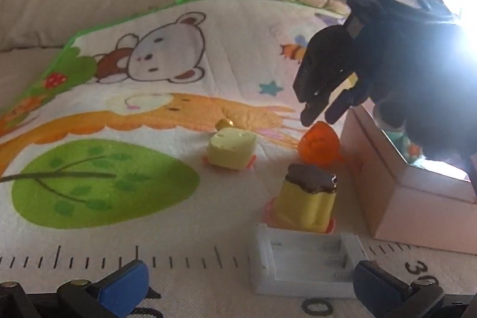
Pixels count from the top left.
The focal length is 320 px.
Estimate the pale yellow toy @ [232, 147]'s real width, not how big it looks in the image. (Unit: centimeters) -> That'd be about 4.2 cm.
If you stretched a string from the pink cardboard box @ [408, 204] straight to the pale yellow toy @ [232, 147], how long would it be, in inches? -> 6.1 in
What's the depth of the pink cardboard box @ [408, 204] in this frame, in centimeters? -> 22.5 cm.
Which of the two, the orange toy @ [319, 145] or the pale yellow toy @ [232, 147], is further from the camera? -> Looks like the orange toy.
